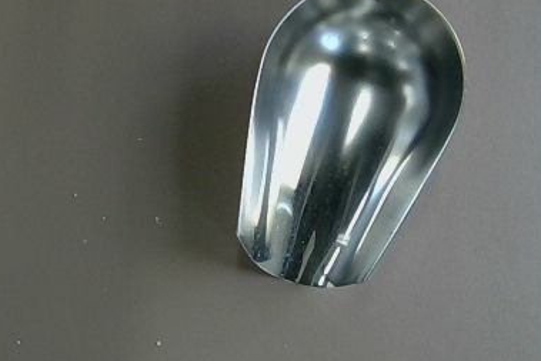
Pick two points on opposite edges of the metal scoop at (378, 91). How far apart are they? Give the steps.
Physical size ≈ 9.6 cm
Opposite edges: (258, 74), (460, 103)
Apparent size = √((460 - 258)² + (103 - 74)²) = 204 px
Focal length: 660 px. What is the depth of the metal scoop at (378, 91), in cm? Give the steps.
Depth = focal length × physical size / apparent size = 660 × 9.6 / 204 = 31.1 cm
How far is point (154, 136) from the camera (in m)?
0.342
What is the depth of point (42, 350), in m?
0.334
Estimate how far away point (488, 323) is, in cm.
34.5
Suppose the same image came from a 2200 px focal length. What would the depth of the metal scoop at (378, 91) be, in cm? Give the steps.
Depth = focal length × physical size / apparent size = 2200 × 9.6 / 204 = 103.5 cm
